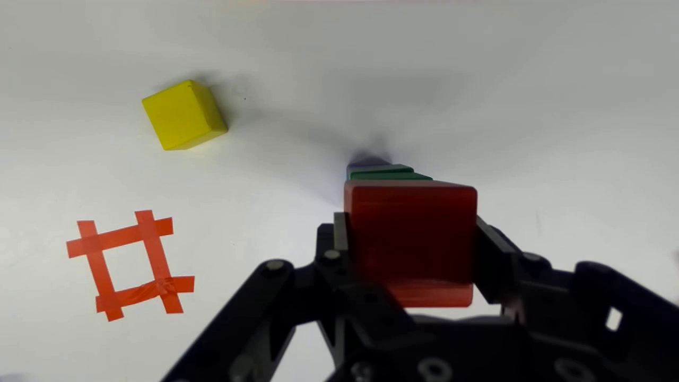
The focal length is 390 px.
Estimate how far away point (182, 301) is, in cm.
41.2
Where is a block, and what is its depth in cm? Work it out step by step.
Location: (184, 115)
Edge pixels: (154, 128), (214, 102)
Apparent size = sqrt((214 - 154)^2 + (128 - 102)^2) = 65 px
Actual size ≈ 5.9 cm
Depth = focal length * actual size / apparent size = 390 * 5.9 / 65 = 35.4 cm
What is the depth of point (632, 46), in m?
0.38
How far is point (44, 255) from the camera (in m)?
0.40
